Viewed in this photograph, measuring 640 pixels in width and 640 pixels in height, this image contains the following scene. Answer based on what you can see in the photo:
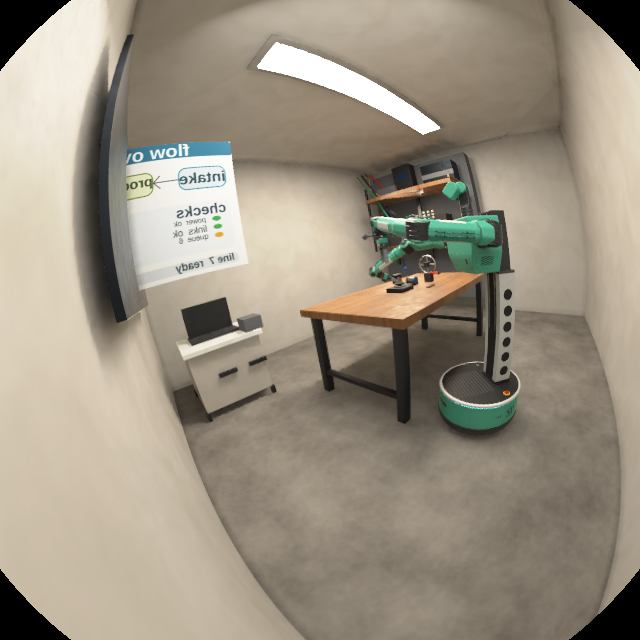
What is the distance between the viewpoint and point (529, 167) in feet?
7.146

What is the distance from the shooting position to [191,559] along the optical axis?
28.0 cm

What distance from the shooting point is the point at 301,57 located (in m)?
1.059

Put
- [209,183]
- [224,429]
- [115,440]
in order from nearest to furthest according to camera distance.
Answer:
[115,440]
[209,183]
[224,429]

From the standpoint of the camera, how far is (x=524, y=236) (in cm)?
267.4

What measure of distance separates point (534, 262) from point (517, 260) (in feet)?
0.981

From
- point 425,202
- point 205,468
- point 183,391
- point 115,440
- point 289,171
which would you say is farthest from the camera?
point 425,202

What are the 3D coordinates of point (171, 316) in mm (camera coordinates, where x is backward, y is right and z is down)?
(-2566, -1784, -42)

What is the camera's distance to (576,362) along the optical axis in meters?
1.387

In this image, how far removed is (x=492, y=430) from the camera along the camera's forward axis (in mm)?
1105

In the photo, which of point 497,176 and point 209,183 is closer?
point 209,183

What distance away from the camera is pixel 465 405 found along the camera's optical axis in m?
1.173

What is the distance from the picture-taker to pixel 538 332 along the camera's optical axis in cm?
219.8

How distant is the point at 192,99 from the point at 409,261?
4.122 metres

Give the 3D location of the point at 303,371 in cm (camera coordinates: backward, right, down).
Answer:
(-268.8, -18.4, 57.6)

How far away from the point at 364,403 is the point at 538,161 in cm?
418.0

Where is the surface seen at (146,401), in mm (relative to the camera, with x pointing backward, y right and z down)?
(-778, -702, 330)

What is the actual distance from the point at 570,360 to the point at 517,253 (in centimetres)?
210.9

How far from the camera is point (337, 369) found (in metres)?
2.586

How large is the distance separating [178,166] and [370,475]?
208.5 centimetres

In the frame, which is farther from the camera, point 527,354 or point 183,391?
point 183,391

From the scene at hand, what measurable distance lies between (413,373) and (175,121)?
11.041 feet

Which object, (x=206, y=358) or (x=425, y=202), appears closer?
(x=206, y=358)
